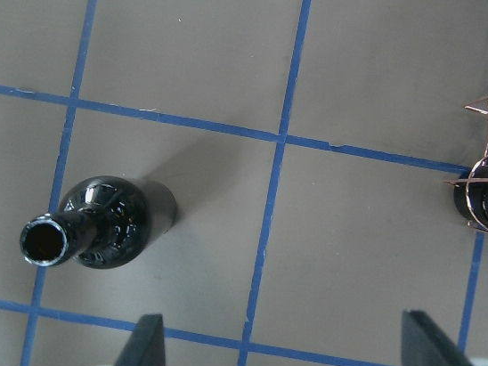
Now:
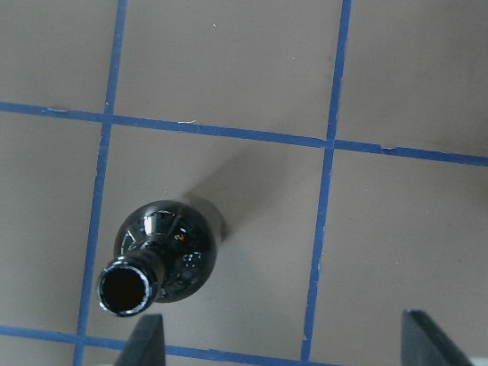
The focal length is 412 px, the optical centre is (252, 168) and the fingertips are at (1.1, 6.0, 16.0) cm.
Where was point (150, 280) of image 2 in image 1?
[68, 237]
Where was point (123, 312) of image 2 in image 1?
[42, 263]
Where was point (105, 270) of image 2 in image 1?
[30, 223]
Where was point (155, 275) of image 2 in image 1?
[75, 234]
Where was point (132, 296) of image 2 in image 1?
[52, 249]
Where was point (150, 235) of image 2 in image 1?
[89, 204]
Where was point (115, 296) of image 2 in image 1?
[36, 247]
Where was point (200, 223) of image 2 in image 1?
[140, 200]
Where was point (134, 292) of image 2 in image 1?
[54, 246]
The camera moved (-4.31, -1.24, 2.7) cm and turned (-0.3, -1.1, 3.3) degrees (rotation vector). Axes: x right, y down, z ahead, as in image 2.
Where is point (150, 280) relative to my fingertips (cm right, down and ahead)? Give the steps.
Same point in image 1: (68, 237)
Lens distortion: small
Without the rotation = (68, 237) rotated by (0.3, 1.1, -3.3) degrees = (82, 244)
Disparity in x = 82 - 150 = -68 px
Pixels from centre = 82 - 252 = -170 px
Depth = (focal length * move right - pixels from centre * move ahead) / disparity = (412 * (-4.31) - (-170) * 2.7) / (-68) = (-1775.72 - (-459)) / (-68) = -1316.72 / (-68) = 19.4 cm
Right of the camera = (x - centre x) * depth / focal length = (150 - 252) * 19.4 / 412 = -4.8 cm
Down from the camera = (y - centre y) * depth / focal length = (280 - 168) * 19.4 / 412 = 5.3 cm
From the fingertips = (right, down, depth) - fingertips = (-4.8, 5.3, 19.4) - (1.1, 6.0, 16.0) = (-5.9, -0.7, 3.4) cm
If I closed now, would that point be between the fingertips? no
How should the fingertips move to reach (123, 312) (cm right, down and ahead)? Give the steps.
Same point in image 1: (42, 263)
Lens distortion: small
Without the rotation = (42, 263) rotated by (0.3, 1.1, -3.3) degrees = (58, 271)
Disparity in x = 58 - 123 = -65 px
Pixels from centre = 58 - 252 = -194 px
Depth = (focal length * move right - pixels from centre * move ahead) / disparity = (412 * (-4.31) - (-194) * 2.7) / (-65) = (-1775.72 - (-523.8)) / (-65) = -1251.92 / (-65) = 19.3 cm
Right of the camera = (x - centre x) * depth / focal length = (123 - 252) * 19.3 / 412 = -6.0 cm
Down from the camera = (y - centre y) * depth / focal length = (312 - 168) * 19.3 / 412 = 6.7 cm
From the fingertips = (right, down, depth) - fingertips = (-6.0, 6.7, 19.3) - (1.1, 6.0, 16.0) = (-7.1, 0.7, 3.3) cm
If I closed now, would that point be between the fingertips? no
